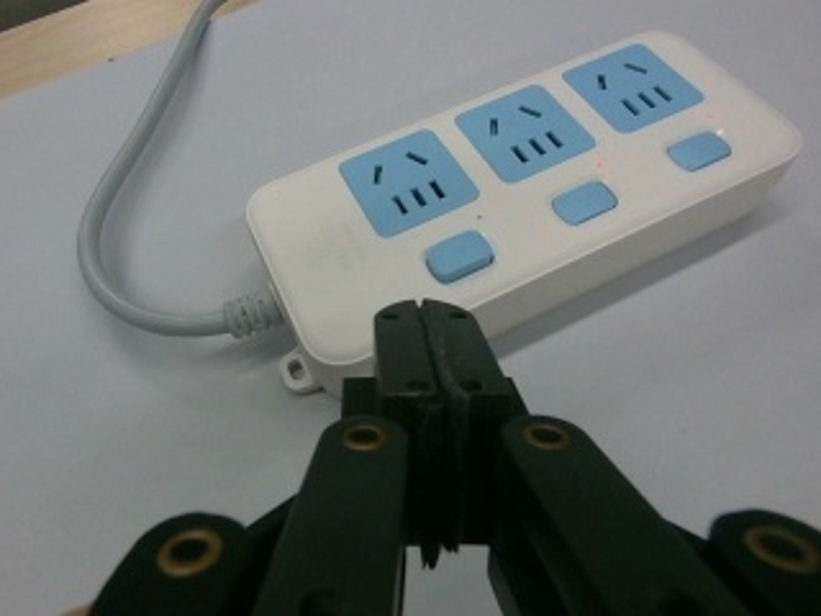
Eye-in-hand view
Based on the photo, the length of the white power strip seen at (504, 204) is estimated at 16.6 cm.
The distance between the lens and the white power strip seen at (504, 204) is 16.6 cm.
